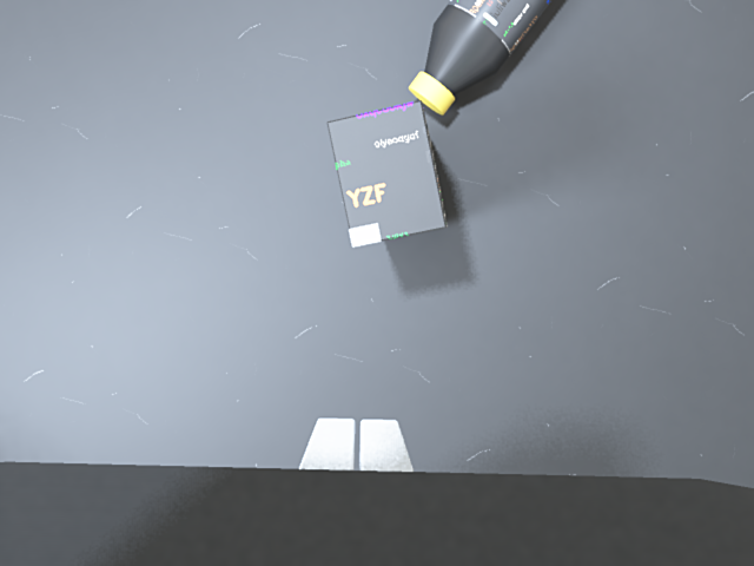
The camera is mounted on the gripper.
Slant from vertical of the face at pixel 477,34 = 80°
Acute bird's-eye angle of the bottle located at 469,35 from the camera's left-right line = 53°
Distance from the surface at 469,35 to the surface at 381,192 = 15.3 cm
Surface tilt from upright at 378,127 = 90°
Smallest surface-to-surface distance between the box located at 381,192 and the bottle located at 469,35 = 1.5 cm
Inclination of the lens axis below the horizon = 82°
